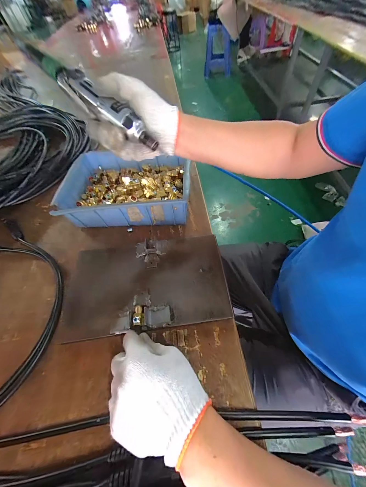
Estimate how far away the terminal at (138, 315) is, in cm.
30.9
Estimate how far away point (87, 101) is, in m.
0.281
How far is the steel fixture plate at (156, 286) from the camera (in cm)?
35.7
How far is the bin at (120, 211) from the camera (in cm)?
46.5
